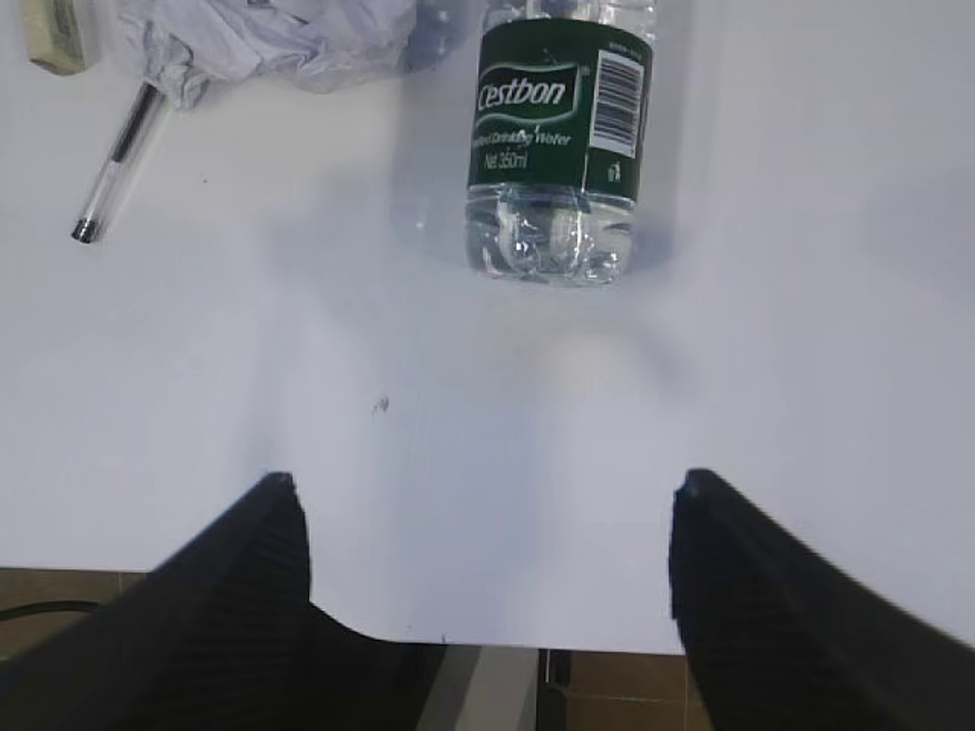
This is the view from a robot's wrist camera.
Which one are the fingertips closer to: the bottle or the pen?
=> the bottle
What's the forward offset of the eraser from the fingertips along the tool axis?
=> 9 inches
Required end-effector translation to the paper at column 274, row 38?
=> 3 inches to the left, then 2 inches up, then 8 inches forward
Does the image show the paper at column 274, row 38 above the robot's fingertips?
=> yes
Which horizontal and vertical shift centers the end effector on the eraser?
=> 7 inches to the left, then 2 inches up
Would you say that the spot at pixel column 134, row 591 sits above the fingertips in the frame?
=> no
